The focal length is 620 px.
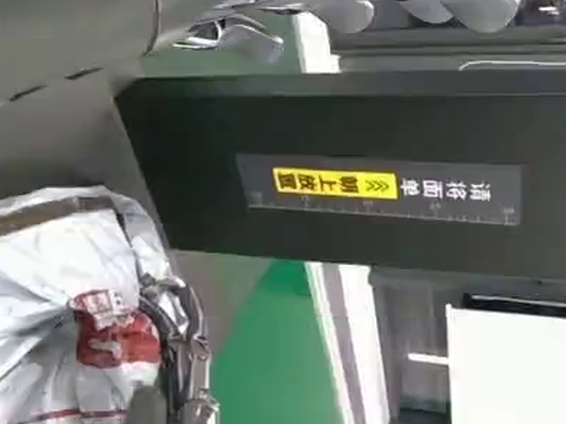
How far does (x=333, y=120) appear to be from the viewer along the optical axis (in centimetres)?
42.9

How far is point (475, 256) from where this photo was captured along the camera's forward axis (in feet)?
1.48

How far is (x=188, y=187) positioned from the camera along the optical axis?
1.703 ft

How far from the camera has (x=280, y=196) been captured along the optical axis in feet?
1.60

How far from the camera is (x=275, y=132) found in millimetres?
454

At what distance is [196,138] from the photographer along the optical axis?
48.6 centimetres

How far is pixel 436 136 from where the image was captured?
0.41 metres

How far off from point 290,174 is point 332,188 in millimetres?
34

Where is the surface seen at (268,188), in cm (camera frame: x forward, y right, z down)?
(48.7, -1.0, -1.8)

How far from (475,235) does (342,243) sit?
4.19 inches

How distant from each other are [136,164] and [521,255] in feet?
1.02

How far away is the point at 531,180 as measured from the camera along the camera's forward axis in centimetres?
39.6

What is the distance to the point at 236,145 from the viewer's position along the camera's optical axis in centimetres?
47.5

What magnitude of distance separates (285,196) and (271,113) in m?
0.07

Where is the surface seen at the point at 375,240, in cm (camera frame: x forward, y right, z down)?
(47.7, 7.2, 2.2)

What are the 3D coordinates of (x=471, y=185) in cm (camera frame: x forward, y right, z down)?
(41.7, 13.0, -1.8)

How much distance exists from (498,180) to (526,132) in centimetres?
4.1

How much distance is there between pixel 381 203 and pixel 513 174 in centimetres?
9.9
